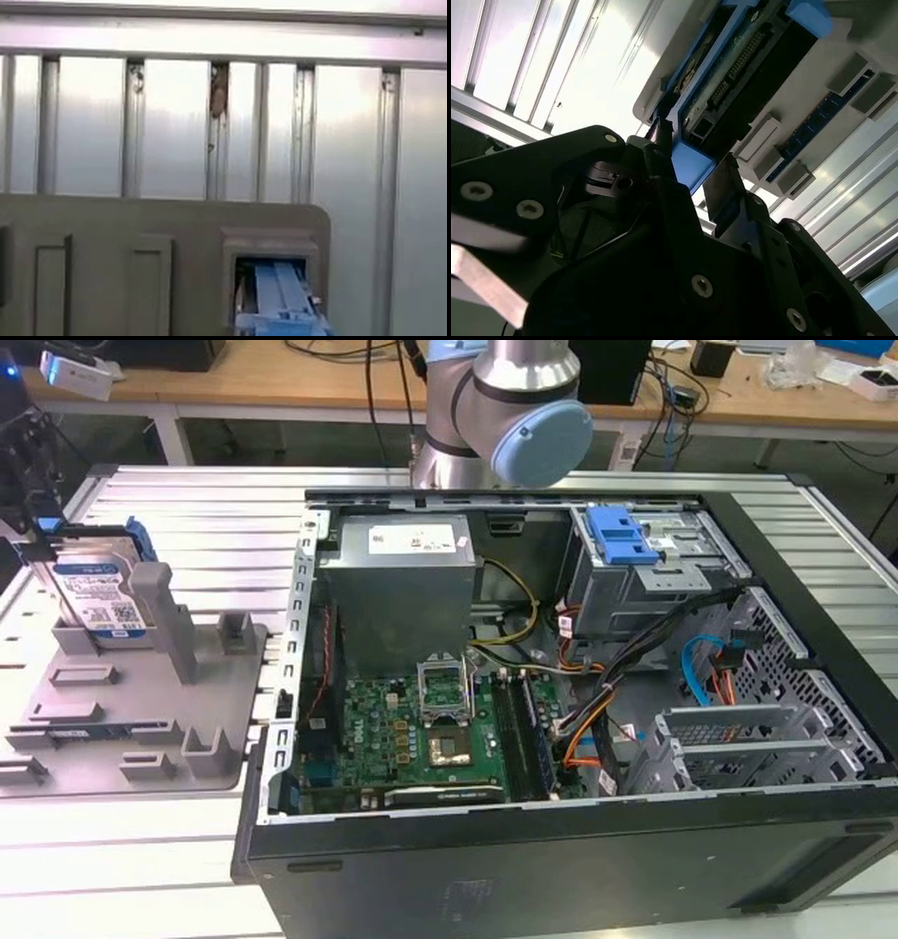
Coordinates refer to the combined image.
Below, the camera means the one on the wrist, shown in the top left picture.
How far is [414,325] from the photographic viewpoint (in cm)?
29.3

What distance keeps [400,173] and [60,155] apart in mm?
159

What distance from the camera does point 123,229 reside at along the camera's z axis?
289 millimetres

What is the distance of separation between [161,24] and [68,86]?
5.2 cm

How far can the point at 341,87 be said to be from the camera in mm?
294

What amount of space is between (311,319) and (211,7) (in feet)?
0.567

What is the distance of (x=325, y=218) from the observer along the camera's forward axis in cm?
28.8

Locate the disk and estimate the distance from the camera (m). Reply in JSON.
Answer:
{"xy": [284, 305], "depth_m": 0.186}

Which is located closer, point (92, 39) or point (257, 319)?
point (257, 319)

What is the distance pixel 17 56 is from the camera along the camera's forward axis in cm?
29.9

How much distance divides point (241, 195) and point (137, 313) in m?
0.071

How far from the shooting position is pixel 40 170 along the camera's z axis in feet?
0.984

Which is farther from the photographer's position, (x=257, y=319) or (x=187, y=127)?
(x=187, y=127)

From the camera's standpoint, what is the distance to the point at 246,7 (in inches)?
11.54

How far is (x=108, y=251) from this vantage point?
28.9 centimetres

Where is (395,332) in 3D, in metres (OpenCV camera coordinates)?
(0.081, 0.077, 0.292)

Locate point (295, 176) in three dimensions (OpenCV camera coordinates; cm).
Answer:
(3.4, 0.4, 29.6)
